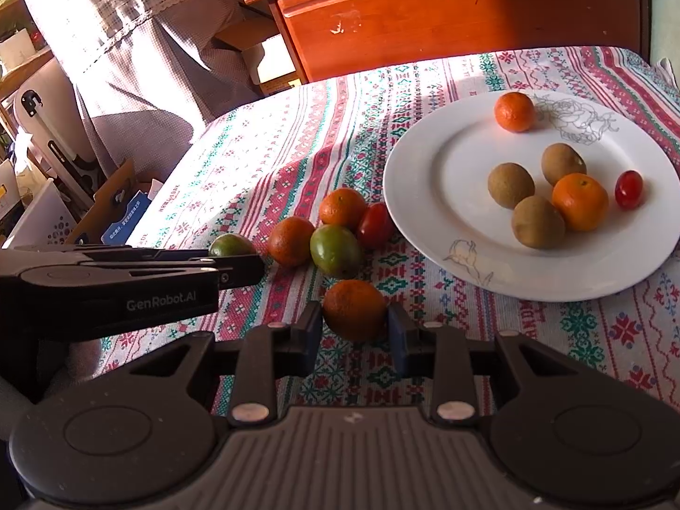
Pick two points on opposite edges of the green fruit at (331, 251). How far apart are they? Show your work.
Physical span ≈ 2.9 cm
Endpoints: (310, 251), (362, 251)
Apparent span = 362 - 310 = 52 px
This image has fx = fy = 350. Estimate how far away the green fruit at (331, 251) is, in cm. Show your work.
Depth = focal length × physical span / apparent span = 350 × 2.9 / 52 = 19.5 cm
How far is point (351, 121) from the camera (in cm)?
32.9
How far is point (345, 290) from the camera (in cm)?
14.3
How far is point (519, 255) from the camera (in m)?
0.165
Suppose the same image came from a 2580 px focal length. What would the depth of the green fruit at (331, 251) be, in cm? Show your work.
Depth = focal length × physical span / apparent span = 2580 × 2.9 / 52 = 143.9 cm
